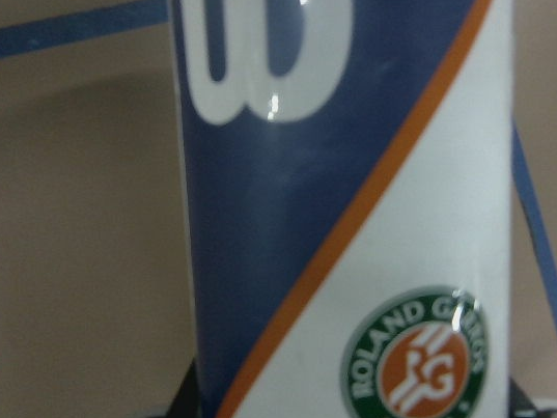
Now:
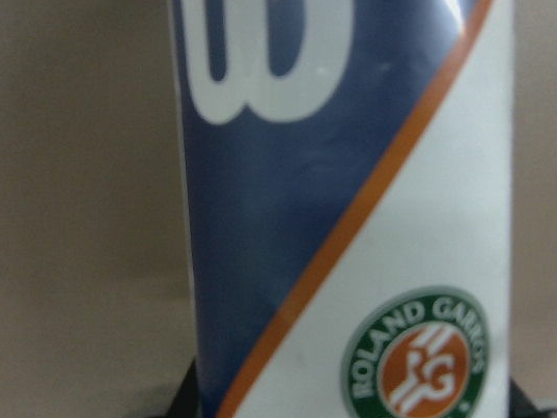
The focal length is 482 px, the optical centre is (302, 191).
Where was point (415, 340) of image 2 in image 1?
moved
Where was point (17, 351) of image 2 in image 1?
out of view
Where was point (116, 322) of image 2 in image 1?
out of view
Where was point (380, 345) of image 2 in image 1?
moved
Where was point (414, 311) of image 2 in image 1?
moved
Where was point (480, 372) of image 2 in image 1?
on the gripper
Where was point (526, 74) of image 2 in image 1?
hidden
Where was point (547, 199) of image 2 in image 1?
hidden
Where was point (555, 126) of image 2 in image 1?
hidden
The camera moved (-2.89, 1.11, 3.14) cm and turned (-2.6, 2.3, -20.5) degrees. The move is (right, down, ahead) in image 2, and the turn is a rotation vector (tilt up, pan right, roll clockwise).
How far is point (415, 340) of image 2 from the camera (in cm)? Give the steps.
In image 1: it moved, so can't triangulate
Depth by eye ≈ 8.3 cm
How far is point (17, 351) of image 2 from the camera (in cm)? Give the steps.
In image 1: out of view, so can't triangulate
Depth by eye ≈ 13.5 cm
